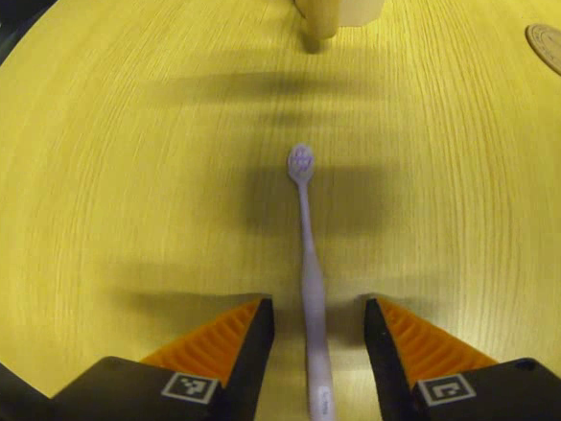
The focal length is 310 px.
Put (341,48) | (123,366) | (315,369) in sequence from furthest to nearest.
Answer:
(341,48) → (315,369) → (123,366)

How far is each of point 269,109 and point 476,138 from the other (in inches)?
5.12

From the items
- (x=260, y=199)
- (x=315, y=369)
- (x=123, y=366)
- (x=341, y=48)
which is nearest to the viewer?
(x=123, y=366)

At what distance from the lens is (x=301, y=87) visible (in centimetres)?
17.7

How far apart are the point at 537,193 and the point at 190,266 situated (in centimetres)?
21.0

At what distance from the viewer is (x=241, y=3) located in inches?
8.19

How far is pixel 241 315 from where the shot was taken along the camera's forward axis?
130mm

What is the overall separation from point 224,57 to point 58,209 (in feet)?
0.557

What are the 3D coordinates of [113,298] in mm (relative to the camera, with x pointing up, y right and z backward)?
(-61, -98, -154)

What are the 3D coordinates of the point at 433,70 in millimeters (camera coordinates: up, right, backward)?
(108, 105, -171)

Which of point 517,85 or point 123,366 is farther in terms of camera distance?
point 517,85

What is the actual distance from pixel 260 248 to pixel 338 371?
0.270 feet

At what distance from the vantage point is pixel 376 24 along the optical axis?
7.39 inches

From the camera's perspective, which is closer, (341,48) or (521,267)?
(521,267)

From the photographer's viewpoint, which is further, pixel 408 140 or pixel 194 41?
pixel 194 41

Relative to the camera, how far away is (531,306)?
0.126 meters

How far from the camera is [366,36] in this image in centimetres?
18.4

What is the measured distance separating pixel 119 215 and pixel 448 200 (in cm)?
18.8

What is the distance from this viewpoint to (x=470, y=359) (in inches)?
3.24

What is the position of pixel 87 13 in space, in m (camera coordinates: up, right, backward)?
(0.249, -0.248, -0.241)

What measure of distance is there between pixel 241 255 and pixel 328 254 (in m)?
0.044

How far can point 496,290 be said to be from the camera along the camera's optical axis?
0.133m

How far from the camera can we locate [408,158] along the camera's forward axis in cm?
15.8
